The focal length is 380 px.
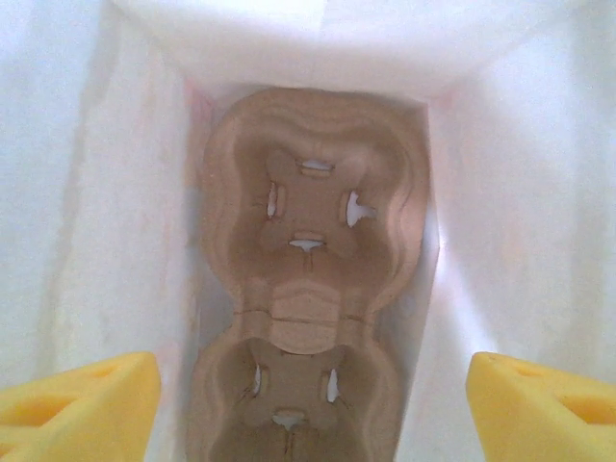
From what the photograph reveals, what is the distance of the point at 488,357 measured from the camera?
8.5 cm

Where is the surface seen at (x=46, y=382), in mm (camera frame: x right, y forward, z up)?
(-53, 74, -31)

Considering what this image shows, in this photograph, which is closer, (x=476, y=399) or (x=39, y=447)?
(x=39, y=447)

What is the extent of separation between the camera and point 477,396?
0.292 feet

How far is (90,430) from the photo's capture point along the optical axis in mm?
67

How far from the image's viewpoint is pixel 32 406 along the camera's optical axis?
0.07 metres

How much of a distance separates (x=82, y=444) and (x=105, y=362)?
0.072 feet

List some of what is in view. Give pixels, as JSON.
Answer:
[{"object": "carrier", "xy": [313, 221]}]

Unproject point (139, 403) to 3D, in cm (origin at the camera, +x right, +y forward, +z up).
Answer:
(-3.9, 8.4, -3.9)

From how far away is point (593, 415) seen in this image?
71 millimetres

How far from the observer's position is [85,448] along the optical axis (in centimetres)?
6.5

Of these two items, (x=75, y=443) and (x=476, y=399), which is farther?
(x=476, y=399)

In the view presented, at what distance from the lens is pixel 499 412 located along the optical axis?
0.259 ft

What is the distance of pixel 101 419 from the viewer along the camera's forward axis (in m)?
0.07

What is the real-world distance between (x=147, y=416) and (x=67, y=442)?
29mm

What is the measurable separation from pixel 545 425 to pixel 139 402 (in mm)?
81
